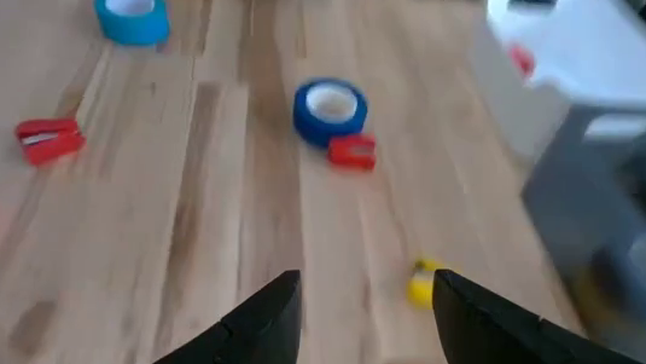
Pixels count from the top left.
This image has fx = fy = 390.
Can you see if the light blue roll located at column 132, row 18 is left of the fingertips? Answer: Yes
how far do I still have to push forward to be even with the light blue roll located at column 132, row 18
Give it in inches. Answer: 11.3in
